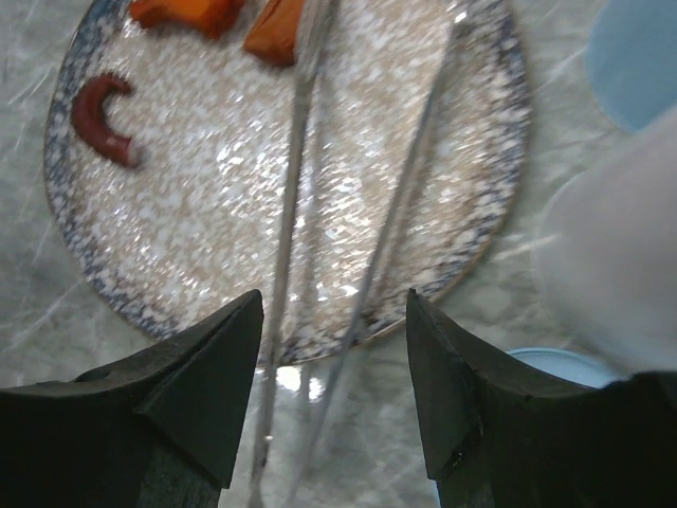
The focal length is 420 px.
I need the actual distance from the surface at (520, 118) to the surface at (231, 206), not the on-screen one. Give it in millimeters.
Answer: 161 mm
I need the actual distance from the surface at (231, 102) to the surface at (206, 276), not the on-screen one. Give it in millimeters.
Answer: 104 mm
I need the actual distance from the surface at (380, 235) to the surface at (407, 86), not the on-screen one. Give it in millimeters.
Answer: 85 mm
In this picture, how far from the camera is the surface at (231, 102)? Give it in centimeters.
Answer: 24.5 cm
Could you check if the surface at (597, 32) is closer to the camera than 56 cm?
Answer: Yes
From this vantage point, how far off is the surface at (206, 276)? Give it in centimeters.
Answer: 23.3 cm
